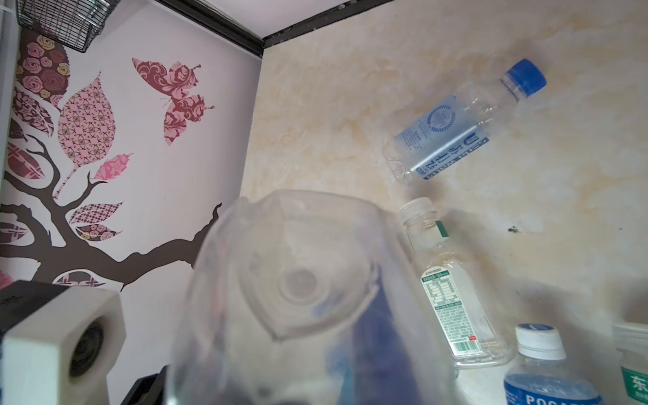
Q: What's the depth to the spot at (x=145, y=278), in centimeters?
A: It's roughly 59.3 cm from the lens.
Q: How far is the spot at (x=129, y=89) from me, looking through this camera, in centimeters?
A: Around 49.9 cm.
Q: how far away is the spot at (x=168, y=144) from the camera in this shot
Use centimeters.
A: The spot at (x=168, y=144) sits about 57.6 cm away.
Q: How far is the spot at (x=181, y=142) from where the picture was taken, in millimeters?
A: Close to 596 mm.
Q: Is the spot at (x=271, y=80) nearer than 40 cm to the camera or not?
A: no
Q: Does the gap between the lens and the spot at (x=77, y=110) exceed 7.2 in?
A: yes
